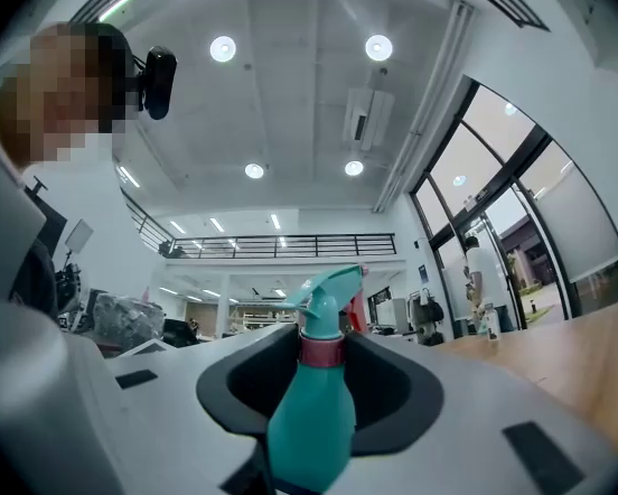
pixel of the pink collar	(319, 351)
Euclidean point (447, 310)–point (384, 386)	4.096 meters
distant one of point (422, 239), point (316, 344)	Point (422, 239)
